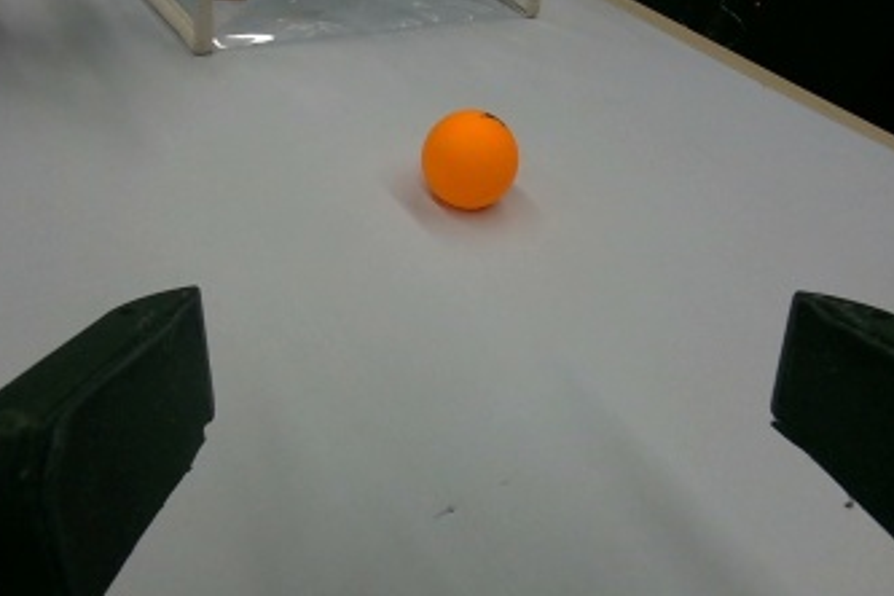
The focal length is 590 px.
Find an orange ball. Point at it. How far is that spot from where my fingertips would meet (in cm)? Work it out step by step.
Where the fingertips would meet: pixel (488, 307), depth ≈ 11.2 cm
Orange ball: pixel (468, 146), depth ≈ 22.7 cm
Forward = object depth − fingertip depth = 22.7 − 11.2 = 11.5 cm
Right of the fingertips ≈ 0.1 cm
Down from the fingertips ≈ -5.6 cm
Distance = √(forward² + right² + down²) = √(11.5² + 0.1² + (-5.6)²) = 12.8 cm
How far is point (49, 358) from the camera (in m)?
0.07
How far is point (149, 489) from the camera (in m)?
0.07
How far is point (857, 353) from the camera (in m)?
0.07
